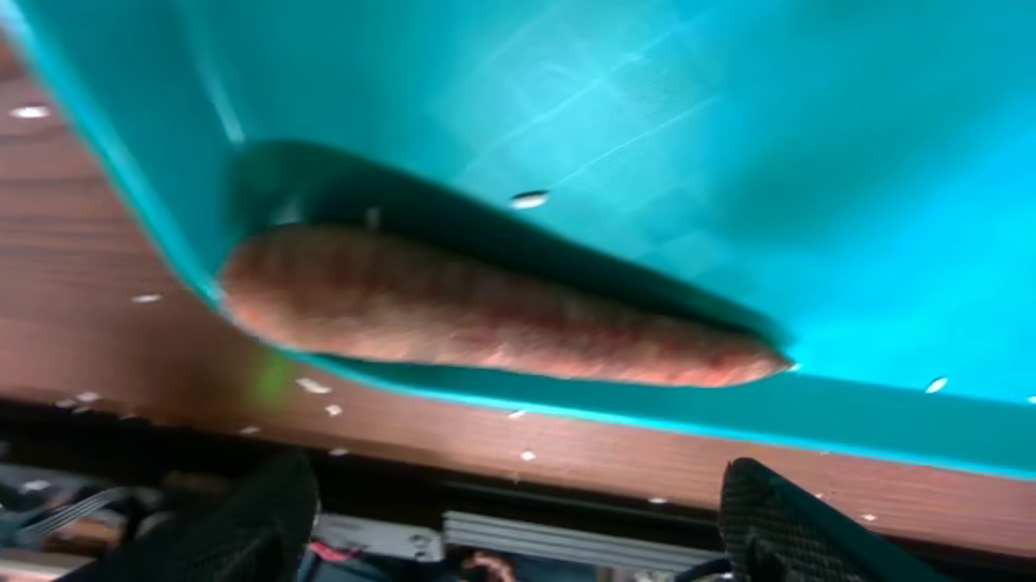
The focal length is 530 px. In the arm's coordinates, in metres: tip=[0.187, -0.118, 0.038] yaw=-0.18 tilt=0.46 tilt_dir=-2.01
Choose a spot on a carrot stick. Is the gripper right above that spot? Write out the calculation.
Carrot stick: pixel (484, 316)
Spot straight below the gripper: (532, 355)
Gap right in the picture ≈ -0.010 m
Gap up in the picture ≈ 0.009 m
Picture right, in the arm's axes = (cos(yaw), sin(yaw)) = (cos(-0.18), sin(-0.18)) = (0.984, -0.179)
Picture up, in the arm's axes = (-sin(yaw), cos(yaw)) = (0.179, 0.984)
Move = gap right * picture right + gap up * picture up = -0.010 * (0.984, -0.179) + 0.009 * (0.179, 0.984) = (-0.008, 0.011) m
Target = tip + move = (0.187, -0.118) + (-0.008, 0.011) = (0.179, -0.107) m
Distance to move = sqrt((-0.008)^2 + 0.011^2) = 0.014 m
Lined up (within 0.02 m)? 0.014 < 0.02, so yes
